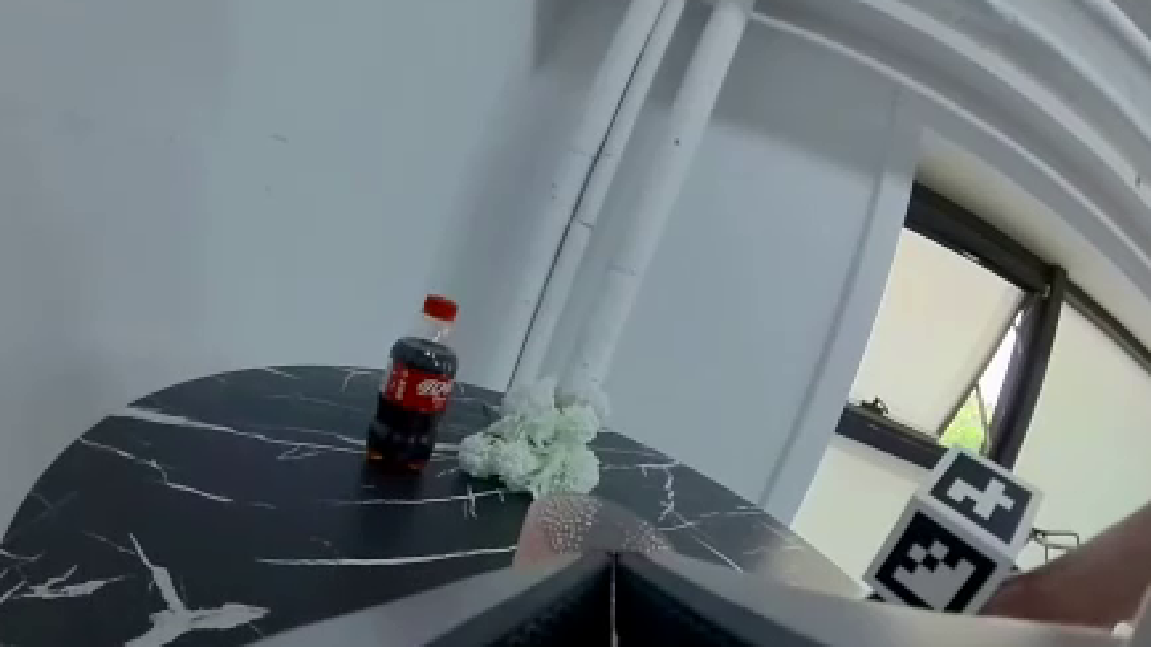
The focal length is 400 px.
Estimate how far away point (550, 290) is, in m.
0.843
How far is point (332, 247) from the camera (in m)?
0.634
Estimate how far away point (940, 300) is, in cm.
131.2
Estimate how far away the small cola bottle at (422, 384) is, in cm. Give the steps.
Real size ≈ 5.7 cm
Endpoints: (386, 374), (449, 393)
Size in the image = √((449 − 386)² + (393 − 374)²) = 66 px
Depth = focal length × real size / size in the image = 400 × 5.7 / 66 = 34.5 cm
